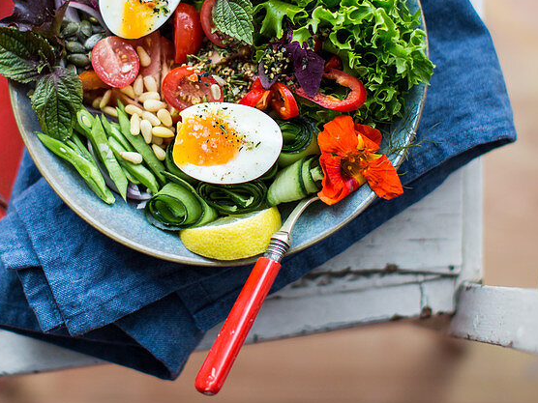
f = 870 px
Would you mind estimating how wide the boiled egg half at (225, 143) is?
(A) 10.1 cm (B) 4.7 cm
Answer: B
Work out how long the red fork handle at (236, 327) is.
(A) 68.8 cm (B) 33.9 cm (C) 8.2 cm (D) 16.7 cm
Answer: C
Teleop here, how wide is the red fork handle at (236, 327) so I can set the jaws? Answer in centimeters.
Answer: 1.4 cm.
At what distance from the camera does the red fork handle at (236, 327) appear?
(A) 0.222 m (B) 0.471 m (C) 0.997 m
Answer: B
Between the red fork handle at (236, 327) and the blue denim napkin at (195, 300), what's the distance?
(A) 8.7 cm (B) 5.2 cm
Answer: A
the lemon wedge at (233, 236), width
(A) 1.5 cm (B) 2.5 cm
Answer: B
